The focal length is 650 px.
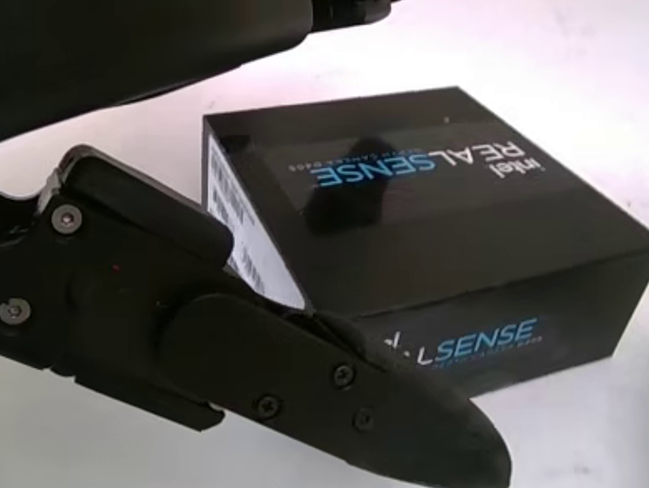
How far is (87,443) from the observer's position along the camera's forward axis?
0.473ft

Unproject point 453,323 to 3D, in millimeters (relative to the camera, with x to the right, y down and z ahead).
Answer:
(26, 16, 141)

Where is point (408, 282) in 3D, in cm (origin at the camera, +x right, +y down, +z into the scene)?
(1.7, 0.7, 13.7)

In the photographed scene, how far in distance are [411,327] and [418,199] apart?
0.115 ft

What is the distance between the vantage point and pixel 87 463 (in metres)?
0.141

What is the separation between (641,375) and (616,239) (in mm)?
39

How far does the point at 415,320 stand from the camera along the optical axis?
5.33 inches

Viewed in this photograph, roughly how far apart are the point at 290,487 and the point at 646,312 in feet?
0.347

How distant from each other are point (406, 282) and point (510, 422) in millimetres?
47

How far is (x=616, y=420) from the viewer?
0.530 ft

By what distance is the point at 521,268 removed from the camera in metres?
0.143

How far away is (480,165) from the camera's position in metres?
0.171

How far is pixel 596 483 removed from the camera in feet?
0.496

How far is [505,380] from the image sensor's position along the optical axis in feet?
0.536

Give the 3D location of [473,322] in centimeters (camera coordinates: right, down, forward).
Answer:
(3.1, 1.6, 14.4)

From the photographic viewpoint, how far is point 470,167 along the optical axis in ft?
0.556

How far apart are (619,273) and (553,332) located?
0.064 feet
